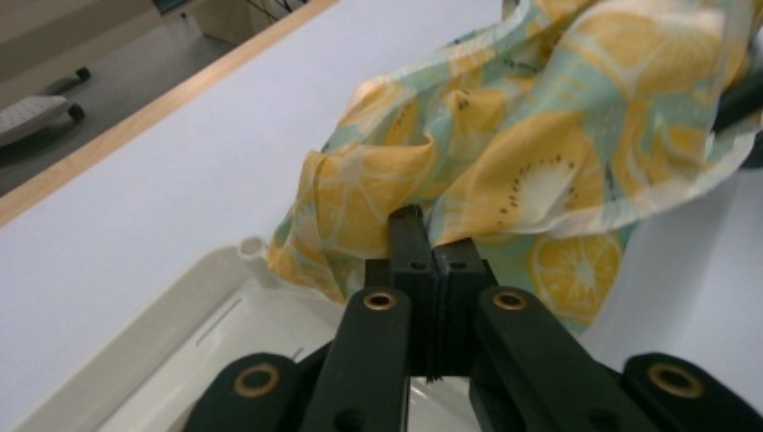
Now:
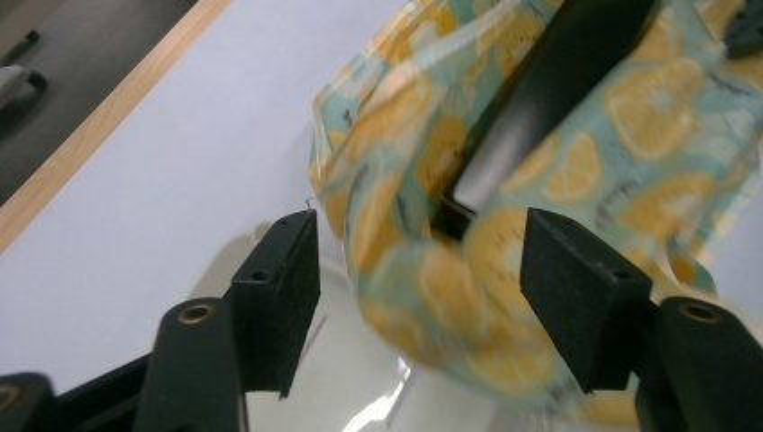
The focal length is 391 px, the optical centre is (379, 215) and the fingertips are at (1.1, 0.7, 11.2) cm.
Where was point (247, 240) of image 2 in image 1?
[232, 251]
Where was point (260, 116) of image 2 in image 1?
[273, 141]
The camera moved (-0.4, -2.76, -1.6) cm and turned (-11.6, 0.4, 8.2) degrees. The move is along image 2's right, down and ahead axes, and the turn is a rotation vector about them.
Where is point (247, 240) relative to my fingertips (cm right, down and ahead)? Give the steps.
Same point in image 1: (232, 251)
Lens distortion: small
Without the rotation = (232, 251) rotated by (11.6, -0.4, -8.2) degrees = (230, 193)
Parallax in y = 193 - 240 = -47 px
Pixels from centre = 193 - 215 = -22 px
Depth = (focal length × move down - pixels from centre × move ahead) / parallax = (391 × (-2.76) - (-22) × (-1.6)) / (-47) = (-1079.16 - 35.2) / (-47) = -1114.36 / (-47) = 23.7 cm
Right of the camera = (x - centre x) × depth / focal length = (247 - 379) × 23.7 / 391 = -8.0 cm
Down from the camera = (y - centre y) × depth / focal length = (240 - 215) × 23.7 / 391 = 1.5 cm
Offset = (right, down, depth) - fingertips = (-8.0, 1.5, 23.7) - (1.1, 0.7, 11.2) = (-9.1, 0.8, 12.5) cm
Between the fingers? no
